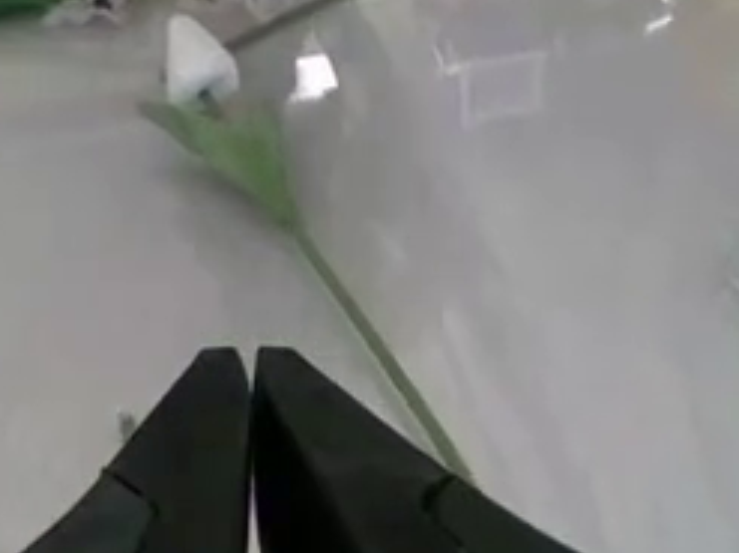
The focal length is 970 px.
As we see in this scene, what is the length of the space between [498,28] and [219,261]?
195 millimetres

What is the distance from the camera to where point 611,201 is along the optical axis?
35.7 cm

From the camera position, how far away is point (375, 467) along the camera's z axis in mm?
78

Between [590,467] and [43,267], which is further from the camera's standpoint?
[43,267]

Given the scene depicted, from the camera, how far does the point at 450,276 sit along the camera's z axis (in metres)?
0.331

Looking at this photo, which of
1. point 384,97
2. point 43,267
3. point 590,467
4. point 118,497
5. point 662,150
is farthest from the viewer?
point 384,97

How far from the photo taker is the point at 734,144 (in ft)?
1.246

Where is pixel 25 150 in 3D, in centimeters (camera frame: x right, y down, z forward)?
(-15.0, -5.5, 40.3)

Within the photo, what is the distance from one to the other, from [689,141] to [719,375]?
0.389ft

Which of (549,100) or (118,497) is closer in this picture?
(118,497)

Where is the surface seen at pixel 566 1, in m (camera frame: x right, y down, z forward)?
(0.090, -0.130, 0.476)

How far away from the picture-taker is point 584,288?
32.4 cm

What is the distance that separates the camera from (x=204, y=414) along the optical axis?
0.085 metres

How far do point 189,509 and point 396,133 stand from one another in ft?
1.110

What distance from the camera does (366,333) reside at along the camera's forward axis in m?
0.309

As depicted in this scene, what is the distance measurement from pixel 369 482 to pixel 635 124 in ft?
1.122

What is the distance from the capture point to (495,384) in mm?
294

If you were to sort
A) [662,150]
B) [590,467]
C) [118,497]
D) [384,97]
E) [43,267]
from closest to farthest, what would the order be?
[118,497], [590,467], [43,267], [662,150], [384,97]

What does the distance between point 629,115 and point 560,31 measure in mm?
73

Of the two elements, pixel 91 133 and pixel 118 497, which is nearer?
pixel 118 497

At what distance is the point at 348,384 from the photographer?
295 millimetres

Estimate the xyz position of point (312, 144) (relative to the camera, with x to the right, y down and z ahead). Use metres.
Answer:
(-0.024, -0.054, 0.395)

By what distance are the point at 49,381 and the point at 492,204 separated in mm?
167
